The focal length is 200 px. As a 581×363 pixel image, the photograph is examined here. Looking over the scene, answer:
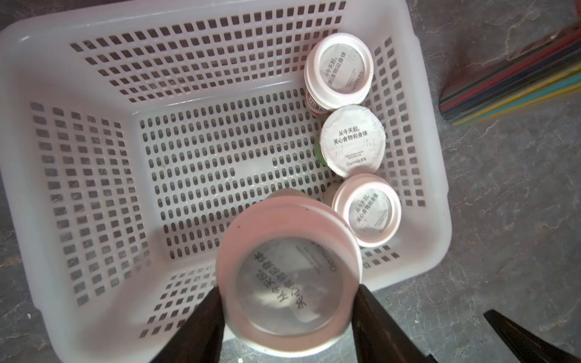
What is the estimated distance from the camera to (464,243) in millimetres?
314

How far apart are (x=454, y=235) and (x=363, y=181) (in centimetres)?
22.5

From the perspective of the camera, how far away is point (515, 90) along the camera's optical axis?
0.730 feet

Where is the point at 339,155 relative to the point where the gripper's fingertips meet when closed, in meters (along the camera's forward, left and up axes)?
(0.119, -0.054, 0.075)

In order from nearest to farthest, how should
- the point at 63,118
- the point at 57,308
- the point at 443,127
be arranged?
the point at 57,308 < the point at 63,118 < the point at 443,127

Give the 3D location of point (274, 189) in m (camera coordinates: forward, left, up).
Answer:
(0.278, 0.020, -0.011)

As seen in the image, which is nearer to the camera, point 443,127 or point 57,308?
point 57,308

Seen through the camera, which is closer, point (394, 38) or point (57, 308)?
point (57, 308)

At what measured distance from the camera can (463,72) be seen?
315 mm

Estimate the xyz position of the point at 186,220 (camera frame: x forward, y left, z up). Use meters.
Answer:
(0.261, 0.131, -0.049)

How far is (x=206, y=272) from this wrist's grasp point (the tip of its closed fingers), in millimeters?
182

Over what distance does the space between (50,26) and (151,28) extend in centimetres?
6.9

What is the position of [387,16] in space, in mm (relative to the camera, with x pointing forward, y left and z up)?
(196, -96, 148)

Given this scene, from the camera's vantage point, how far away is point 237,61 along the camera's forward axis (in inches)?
8.95

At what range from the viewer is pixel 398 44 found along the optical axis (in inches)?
7.69

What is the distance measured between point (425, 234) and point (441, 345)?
232 mm

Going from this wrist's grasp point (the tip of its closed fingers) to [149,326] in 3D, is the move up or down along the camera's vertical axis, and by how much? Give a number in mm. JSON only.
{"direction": "down", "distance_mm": 72}

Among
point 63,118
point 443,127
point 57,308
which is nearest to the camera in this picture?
point 57,308

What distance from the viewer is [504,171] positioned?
323mm

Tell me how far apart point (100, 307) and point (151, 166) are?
14.6 cm

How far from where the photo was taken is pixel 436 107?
309 mm

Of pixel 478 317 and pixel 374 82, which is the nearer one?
pixel 374 82

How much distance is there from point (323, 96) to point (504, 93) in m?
0.212

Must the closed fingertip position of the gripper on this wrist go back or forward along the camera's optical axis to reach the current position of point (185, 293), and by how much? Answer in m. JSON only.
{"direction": "forward", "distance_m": 0.118}

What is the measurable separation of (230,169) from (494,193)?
1.328 ft

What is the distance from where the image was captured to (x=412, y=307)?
0.303 metres

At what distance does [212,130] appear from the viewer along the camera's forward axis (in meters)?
0.265
